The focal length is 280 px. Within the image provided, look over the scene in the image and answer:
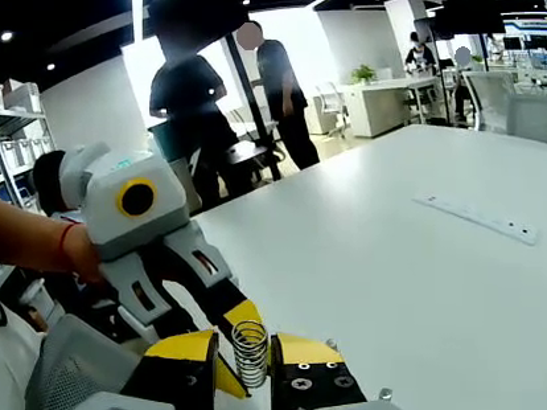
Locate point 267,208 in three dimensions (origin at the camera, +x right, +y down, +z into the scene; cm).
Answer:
(-1.5, 0.9, 73.3)

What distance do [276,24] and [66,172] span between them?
16.709ft

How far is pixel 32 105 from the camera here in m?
1.91

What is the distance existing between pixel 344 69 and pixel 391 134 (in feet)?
14.46

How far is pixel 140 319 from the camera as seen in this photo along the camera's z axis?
14.4 centimetres

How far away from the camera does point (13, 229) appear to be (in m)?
0.20

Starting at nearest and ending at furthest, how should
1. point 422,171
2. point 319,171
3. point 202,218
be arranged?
1. point 422,171
2. point 202,218
3. point 319,171

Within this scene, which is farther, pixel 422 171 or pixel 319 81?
pixel 319 81

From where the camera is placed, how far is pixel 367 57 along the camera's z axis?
4.85m

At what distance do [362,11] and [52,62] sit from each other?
577.4 cm

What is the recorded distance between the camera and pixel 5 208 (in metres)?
0.21

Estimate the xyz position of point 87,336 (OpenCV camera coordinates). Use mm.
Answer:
(-222, 166, 262)

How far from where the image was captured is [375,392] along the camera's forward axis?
233 millimetres

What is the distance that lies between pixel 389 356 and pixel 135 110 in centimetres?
427.4

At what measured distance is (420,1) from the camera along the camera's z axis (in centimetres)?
403.7

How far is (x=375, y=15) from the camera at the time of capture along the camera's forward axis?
4707 mm

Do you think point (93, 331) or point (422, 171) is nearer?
point (93, 331)
